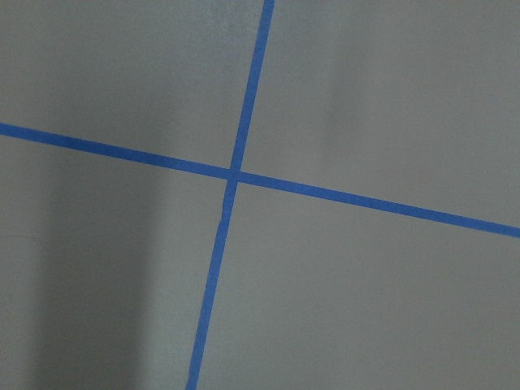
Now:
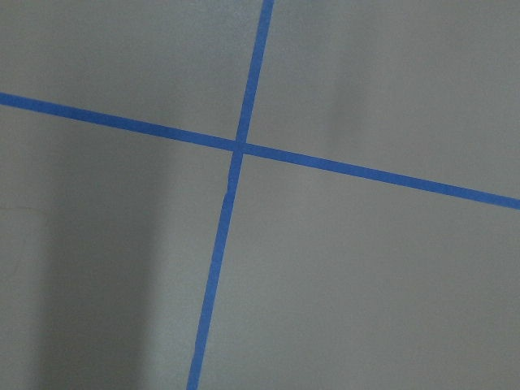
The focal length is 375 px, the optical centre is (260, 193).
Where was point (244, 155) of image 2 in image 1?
[239, 183]
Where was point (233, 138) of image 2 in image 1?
[227, 167]
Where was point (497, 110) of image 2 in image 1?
[485, 139]
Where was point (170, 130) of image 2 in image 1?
[165, 159]
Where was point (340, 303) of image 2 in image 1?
[331, 327]
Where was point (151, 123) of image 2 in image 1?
[146, 151]
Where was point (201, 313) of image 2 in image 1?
[195, 338]
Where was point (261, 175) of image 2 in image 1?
[254, 203]
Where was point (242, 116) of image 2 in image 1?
[236, 145]
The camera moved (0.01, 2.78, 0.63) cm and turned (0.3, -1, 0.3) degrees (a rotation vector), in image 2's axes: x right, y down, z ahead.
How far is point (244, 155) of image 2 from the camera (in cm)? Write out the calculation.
Same point in image 1: (239, 183)
Lens distortion: small
With the camera's turn undone = (239, 183) rotated by (-0.3, 1, -0.3) degrees = (246, 185)
Shift in y = 185 - 155 = 30 px
Pixels from centre = 185 - 193 = -8 px
Depth = (focal length · move down - pixels from centre · move ahead) / shift = (375 · 2.78 - (-8) · 0.63) / 30 = (1042.5 - (-5.04)) / 30 = 1047.54 / 30 = 34.9 cm
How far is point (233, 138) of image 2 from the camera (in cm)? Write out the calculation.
Same point in image 1: (227, 167)
Lens distortion: small
With the camera's turn undone = (227, 167) rotated by (-0.3, 1, -0.3) degrees = (233, 169)
Shift in y = 169 - 138 = 31 px
Pixels from centre = 169 - 193 = -24 px
Depth = (focal length · move down - pixels from centre · move ahead) / shift = (375 · 2.78 - (-24) · 0.63) / 31 = (1042.5 - (-15.12)) / 31 = 1057.62 / 31 = 34.1 cm
